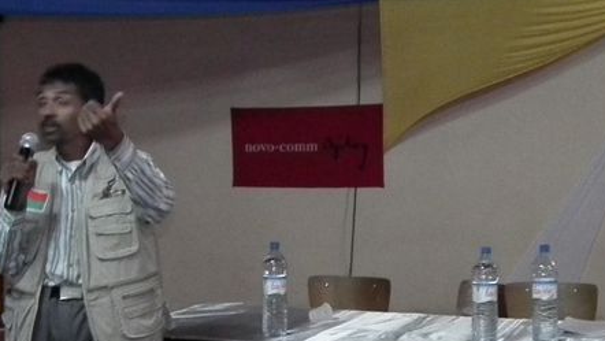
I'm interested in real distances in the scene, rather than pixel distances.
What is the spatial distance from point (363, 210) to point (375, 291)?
1.34 metres

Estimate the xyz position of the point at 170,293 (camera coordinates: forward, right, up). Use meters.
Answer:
(5.64, -0.77, -0.73)

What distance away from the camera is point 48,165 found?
2374mm

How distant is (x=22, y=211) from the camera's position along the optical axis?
2.22 metres

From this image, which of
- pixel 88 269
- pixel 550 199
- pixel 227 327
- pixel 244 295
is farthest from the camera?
pixel 244 295

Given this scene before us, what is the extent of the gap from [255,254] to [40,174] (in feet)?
10.0

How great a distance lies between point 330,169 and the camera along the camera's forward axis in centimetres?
513

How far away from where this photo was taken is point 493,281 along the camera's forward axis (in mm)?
2540

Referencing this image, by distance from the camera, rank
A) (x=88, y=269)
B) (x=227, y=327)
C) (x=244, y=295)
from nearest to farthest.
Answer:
1. (x=88, y=269)
2. (x=227, y=327)
3. (x=244, y=295)

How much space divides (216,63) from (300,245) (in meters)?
1.12

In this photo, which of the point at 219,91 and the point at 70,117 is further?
the point at 219,91

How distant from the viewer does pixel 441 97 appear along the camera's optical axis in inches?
125

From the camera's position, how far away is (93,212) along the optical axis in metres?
2.25

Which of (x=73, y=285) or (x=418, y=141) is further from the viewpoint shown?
(x=418, y=141)

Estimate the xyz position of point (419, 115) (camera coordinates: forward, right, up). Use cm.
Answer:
(321, 39, 18)

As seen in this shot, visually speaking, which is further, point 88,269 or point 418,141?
point 418,141

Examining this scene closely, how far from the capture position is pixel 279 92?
5214mm

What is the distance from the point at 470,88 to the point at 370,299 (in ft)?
3.34

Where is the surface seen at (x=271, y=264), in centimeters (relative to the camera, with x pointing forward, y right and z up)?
(280, -9, -28)

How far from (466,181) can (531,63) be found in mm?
1650

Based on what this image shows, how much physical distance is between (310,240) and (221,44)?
1.19 metres

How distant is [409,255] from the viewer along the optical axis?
494 centimetres

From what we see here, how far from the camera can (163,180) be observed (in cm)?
231
